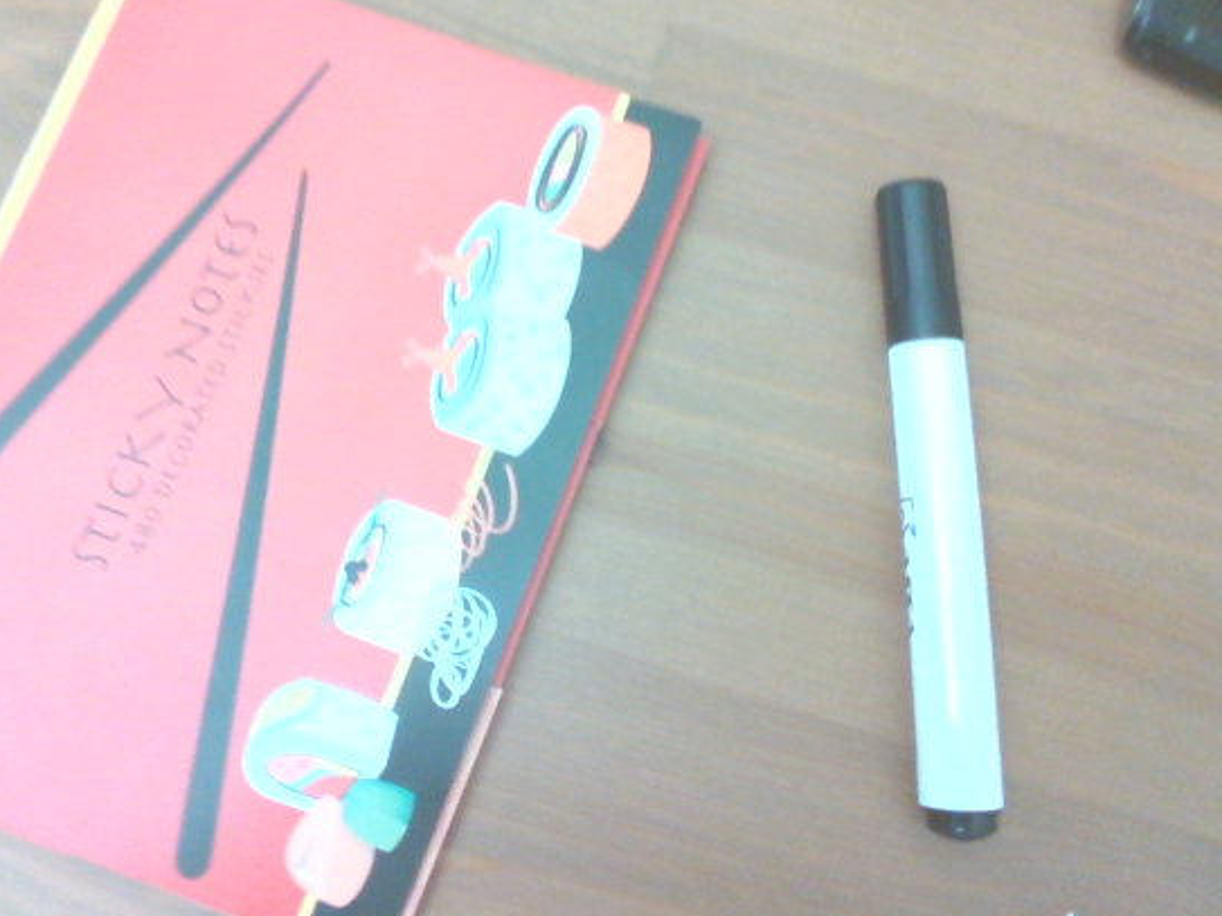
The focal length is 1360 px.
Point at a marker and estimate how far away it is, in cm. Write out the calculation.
Location: (955, 678)
Edge pixels: (916, 180), (964, 837)
Span in the image = sqrt((964 - 916)^2 + (837 - 180)^2) = 659 px
Physical span: about 12.9 cm
Distance = focal length * physical span / span in the image = 1360 * 12.9 / 659 = 26.6 cm
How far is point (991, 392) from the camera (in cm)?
28.6
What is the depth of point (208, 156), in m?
0.287
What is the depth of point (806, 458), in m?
0.283
